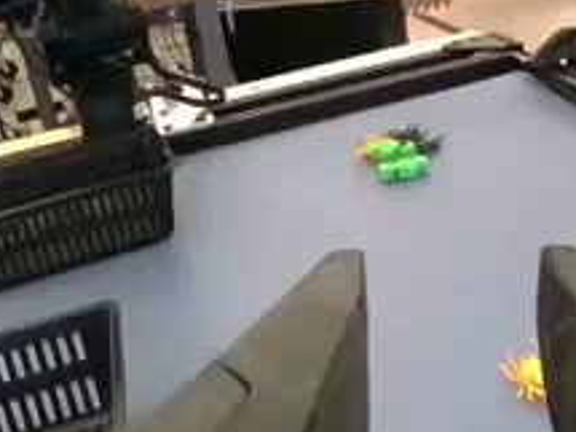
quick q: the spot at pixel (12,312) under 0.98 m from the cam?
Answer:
Yes.
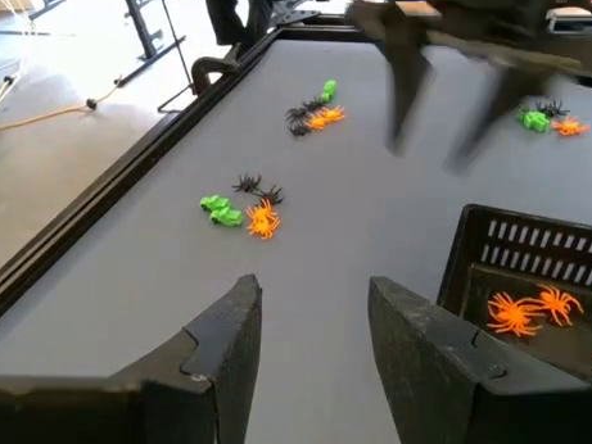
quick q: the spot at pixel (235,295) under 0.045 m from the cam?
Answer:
No.
